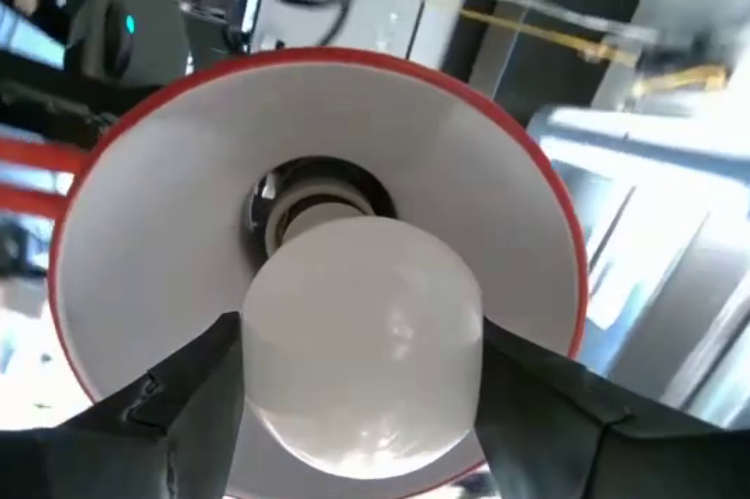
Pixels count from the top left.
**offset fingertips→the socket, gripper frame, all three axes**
left by 12 mm, up by 22 mm, forward by 37 mm

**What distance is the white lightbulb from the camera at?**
92 mm

